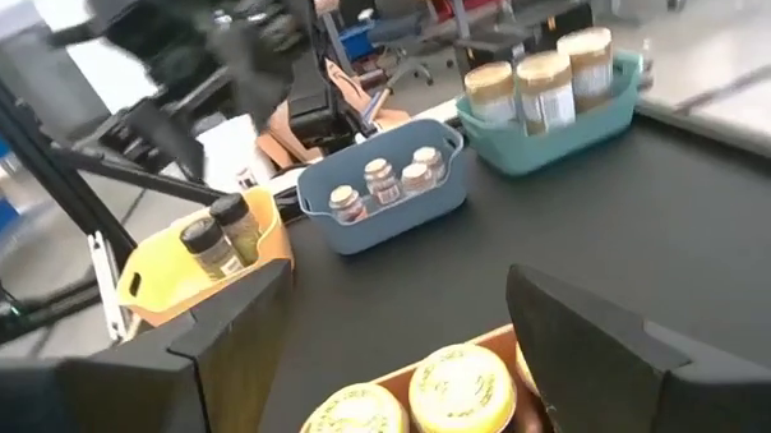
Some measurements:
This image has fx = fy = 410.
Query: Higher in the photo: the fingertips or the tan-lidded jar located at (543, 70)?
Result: The tan-lidded jar located at (543, 70) is higher in the photo.
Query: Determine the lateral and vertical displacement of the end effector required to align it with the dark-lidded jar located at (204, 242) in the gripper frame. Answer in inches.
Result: It's 7.5in left and 5.7in down.
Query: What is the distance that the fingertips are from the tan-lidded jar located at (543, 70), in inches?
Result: 17.6in, roughly.
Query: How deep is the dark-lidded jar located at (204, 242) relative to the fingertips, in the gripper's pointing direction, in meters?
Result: That'd be 0.322m.
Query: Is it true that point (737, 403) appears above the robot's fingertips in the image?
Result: No.
